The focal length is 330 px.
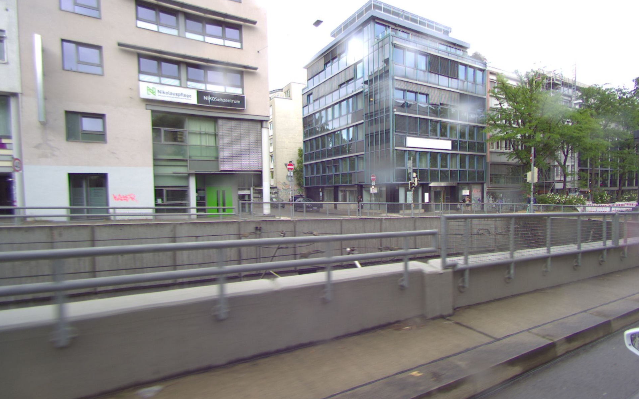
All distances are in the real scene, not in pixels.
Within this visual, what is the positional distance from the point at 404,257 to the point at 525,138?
27.3 metres

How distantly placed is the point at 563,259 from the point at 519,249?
1.36 meters

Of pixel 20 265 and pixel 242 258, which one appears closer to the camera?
pixel 20 265

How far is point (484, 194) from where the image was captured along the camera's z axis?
3836 centimetres

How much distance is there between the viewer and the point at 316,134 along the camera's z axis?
42.2 meters

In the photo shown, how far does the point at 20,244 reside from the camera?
8.08 meters

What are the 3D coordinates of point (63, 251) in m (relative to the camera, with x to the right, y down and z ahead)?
(-6.62, 1.30, 8.54)

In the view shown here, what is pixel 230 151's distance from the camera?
22.8m

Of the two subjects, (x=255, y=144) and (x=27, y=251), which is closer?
(x=27, y=251)

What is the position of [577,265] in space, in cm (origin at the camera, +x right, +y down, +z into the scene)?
(460, 112, 582)

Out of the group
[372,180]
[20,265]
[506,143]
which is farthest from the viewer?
[506,143]

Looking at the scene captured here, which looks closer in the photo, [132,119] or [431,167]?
[132,119]

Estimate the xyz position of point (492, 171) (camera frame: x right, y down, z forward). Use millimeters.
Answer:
(20365, -3214, 38585)

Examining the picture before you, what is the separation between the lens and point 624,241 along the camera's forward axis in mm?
6596

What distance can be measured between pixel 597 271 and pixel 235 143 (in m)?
20.8

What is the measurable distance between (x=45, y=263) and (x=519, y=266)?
10496mm

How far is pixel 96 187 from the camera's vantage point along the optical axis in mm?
19108

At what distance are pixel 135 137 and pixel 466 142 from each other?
31.6 m

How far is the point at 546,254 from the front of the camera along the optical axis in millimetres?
5208

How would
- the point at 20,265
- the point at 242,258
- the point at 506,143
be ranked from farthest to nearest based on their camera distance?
1. the point at 506,143
2. the point at 242,258
3. the point at 20,265

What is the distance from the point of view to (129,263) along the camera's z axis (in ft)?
30.4

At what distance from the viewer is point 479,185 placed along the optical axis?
125ft

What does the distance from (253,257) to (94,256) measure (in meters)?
4.42
